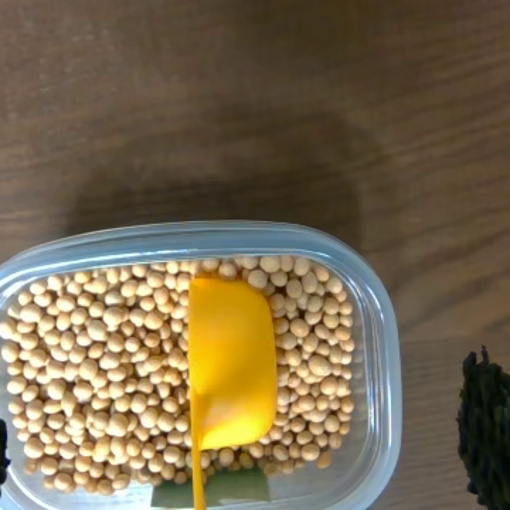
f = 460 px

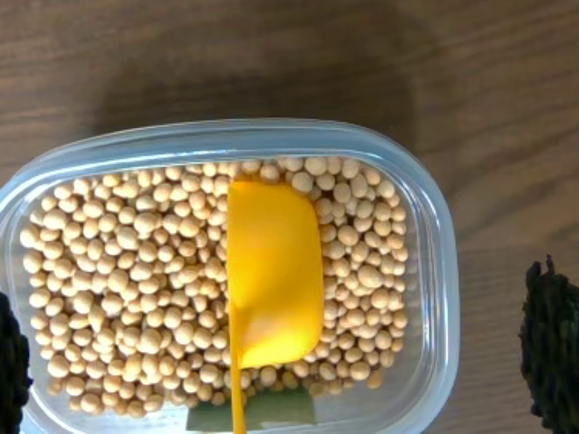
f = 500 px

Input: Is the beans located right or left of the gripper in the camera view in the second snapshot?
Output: Left.
